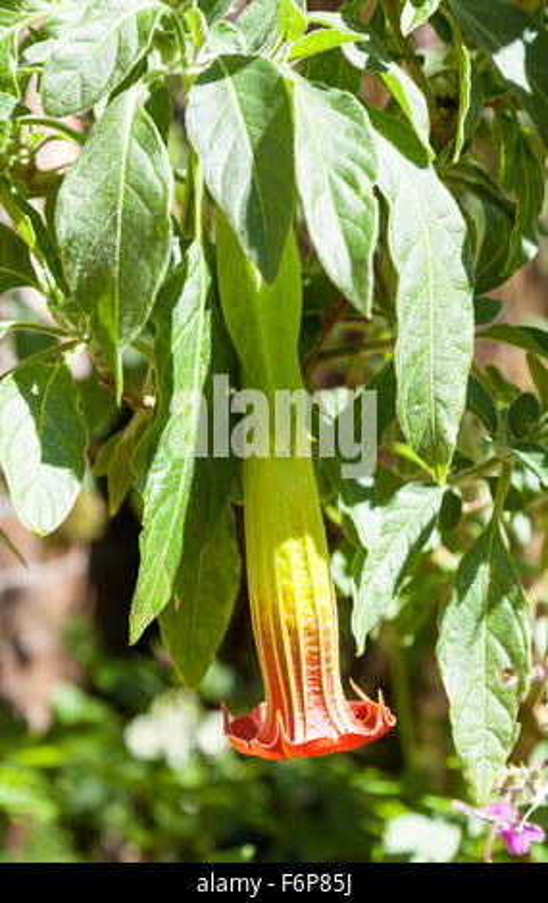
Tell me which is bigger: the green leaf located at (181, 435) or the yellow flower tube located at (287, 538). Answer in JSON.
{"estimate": "yellow flower tube"}

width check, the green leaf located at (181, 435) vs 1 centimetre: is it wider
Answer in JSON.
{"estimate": true}

